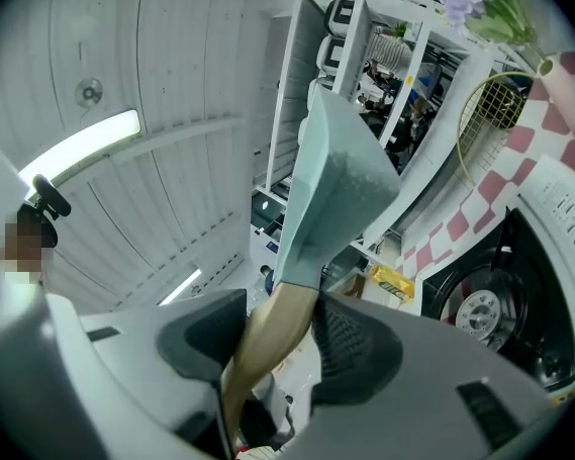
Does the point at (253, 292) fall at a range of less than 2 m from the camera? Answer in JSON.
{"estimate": false}
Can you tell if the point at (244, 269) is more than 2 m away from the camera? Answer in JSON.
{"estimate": true}
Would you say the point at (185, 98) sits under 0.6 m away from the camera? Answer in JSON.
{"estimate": false}
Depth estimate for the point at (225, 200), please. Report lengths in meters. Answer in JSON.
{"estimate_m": 2.73}
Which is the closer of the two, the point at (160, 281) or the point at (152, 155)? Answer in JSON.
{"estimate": "point at (152, 155)"}
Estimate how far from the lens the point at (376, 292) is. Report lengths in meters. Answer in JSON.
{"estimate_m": 1.82}
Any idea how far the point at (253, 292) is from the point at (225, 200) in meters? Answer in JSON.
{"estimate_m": 2.43}
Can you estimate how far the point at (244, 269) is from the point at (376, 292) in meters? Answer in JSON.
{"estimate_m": 3.59}
